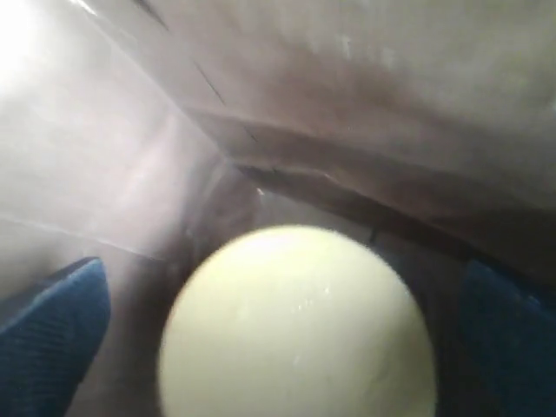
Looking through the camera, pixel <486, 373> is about 8.4 centimeters away.
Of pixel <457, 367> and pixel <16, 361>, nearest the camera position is pixel <16, 361>.
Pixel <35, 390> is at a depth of 6.7 centimeters.
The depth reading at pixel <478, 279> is 9.6 centimeters.
